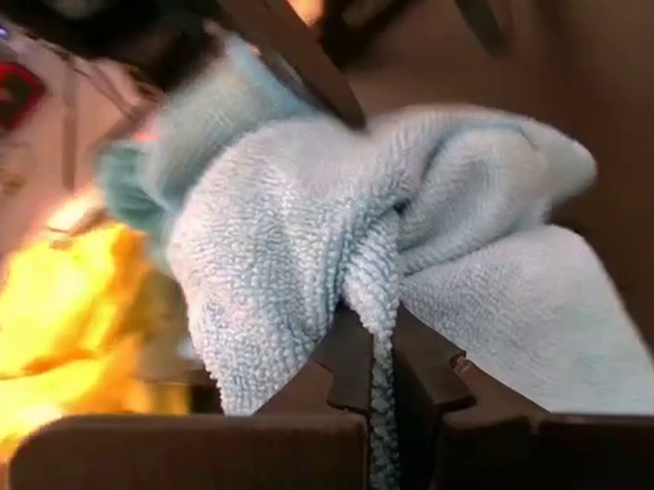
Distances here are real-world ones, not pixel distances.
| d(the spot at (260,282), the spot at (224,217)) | 2.3 centimetres |
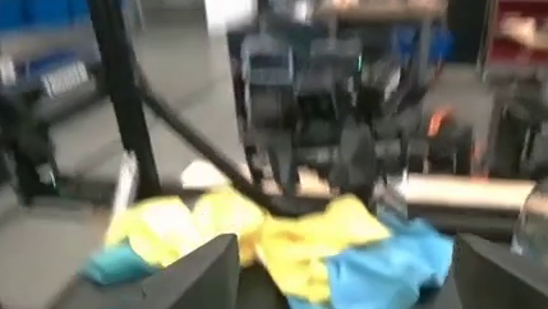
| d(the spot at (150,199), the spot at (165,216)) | 15.6 centimetres |
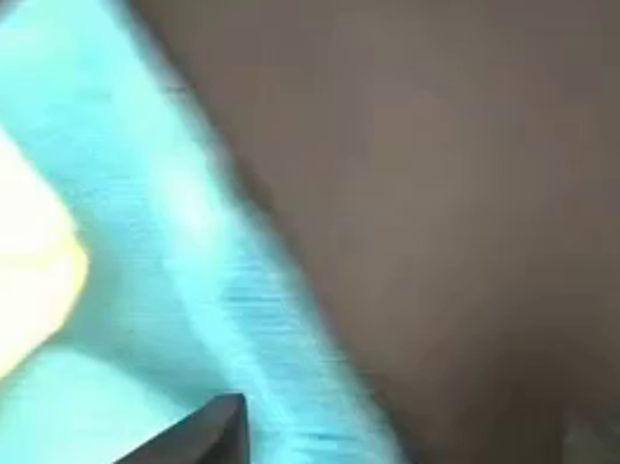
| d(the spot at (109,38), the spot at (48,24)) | 1.5 centimetres |
